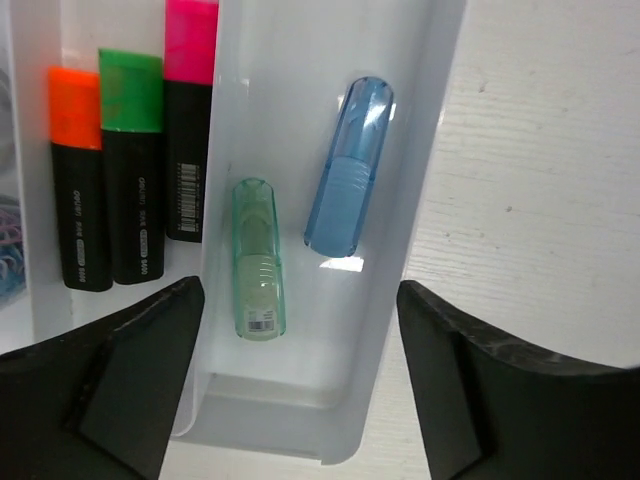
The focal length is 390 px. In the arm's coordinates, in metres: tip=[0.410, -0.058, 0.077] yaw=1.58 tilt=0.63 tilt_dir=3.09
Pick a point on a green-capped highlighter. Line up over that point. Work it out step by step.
Green-capped highlighter: pixel (258, 289)
Spot straight below the gripper: (298, 246)
Offset right in the image: about -0.020 m
Offset up in the image: about -0.019 m
Image right, in the arm's axes = (cos(yaw), sin(yaw)) = (cos(1.58), sin(1.58)) = (-0.009, 1.000)
Image up, in the arm's axes = (-sin(yaw), cos(yaw)) = (-1.000, -0.009)
Move = offset right * image right + offset up * image up = -0.020 * (-0.009, 1.000) + (-0.019) * (-1.000, -0.009) = (0.019, -0.020) m
Target = tip + move = (0.410, -0.058) + (0.019, -0.020) = (0.429, -0.078) m
Distance to move = sqrt(0.019^2 + (-0.020)^2) = 0.028 m
Lined up to begin with (within 0.02 m)? 0.028 >= 0.02, so no
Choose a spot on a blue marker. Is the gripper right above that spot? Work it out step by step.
Blue marker: pixel (336, 220)
Spot straight below the gripper: (298, 246)
Offset right in the image: about 0.018 m
Offset up in the image: about 0.017 m
Image right, in the arm's axes = (cos(yaw), sin(yaw)) = (cos(1.58), sin(1.58)) = (-0.009, 1.000)
Image up, in the arm's axes = (-sin(yaw), cos(yaw)) = (-1.000, -0.009)
Move = offset right * image right + offset up * image up = 0.018 * (-0.009, 1.000) + 0.017 * (-1.000, -0.009) = (-0.017, 0.018) m
Target = tip + move = (0.410, -0.058) + (-0.017, 0.018) = (0.393, -0.040) m
Distance to move = sqrt((-0.017)^2 + 0.018^2) = 0.025 m
Lined up (within 0.02 m)? 0.025 >= 0.02, so no
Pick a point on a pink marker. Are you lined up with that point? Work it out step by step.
Pink marker: pixel (192, 19)
Spot straight below the gripper: (298, 246)
Offset right in the image: about -0.043 m
Offset up in the image: about 0.102 m
Image right, in the arm's axes = (cos(yaw), sin(yaw)) = (cos(1.58), sin(1.58)) = (-0.009, 1.000)
Image up, in the arm's axes = (-sin(yaw), cos(yaw)) = (-1.000, -0.009)
Move = offset right * image right + offset up * image up = -0.043 * (-0.009, 1.000) + 0.102 * (-1.000, -0.009) = (-0.102, -0.044) m
Target = tip + move = (0.410, -0.058) + (-0.102, -0.044) = (0.308, -0.102) m
Distance to move = sqrt((-0.102)^2 + (-0.044)^2) = 0.111 m
Lined up (within 0.02 m)? 0.111 >= 0.02, so no
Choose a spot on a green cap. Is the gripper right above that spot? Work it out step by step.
Green cap: pixel (130, 75)
Spot straight below the gripper: (298, 246)
Offset right in the image: about -0.069 m
Offset up in the image: about 0.081 m
Image right, in the arm's axes = (cos(yaw), sin(yaw)) = (cos(1.58), sin(1.58)) = (-0.009, 1.000)
Image up, in the arm's axes = (-sin(yaw), cos(yaw)) = (-1.000, -0.009)
Move = offset right * image right + offset up * image up = -0.069 * (-0.009, 1.000) + 0.081 * (-1.000, -0.009) = (-0.080, -0.070) m
Target = tip + move = (0.410, -0.058) + (-0.080, -0.070) = (0.330, -0.128) m
Distance to move = sqrt((-0.080)^2 + (-0.070)^2) = 0.106 m
Lined up (within 0.02 m)? 0.106 >= 0.02, so no
